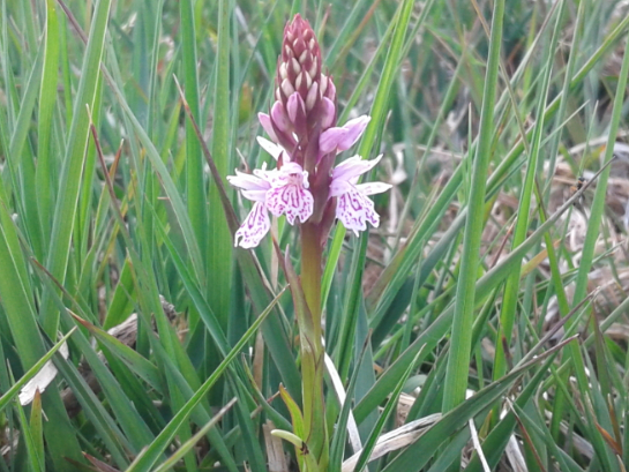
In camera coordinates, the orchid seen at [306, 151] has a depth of 10 inches.
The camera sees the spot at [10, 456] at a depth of 12 inches.
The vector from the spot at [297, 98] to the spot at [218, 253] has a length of 4 inches.
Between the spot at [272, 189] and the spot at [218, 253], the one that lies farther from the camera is the spot at [218, 253].
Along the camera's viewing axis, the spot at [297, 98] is 10 inches out.
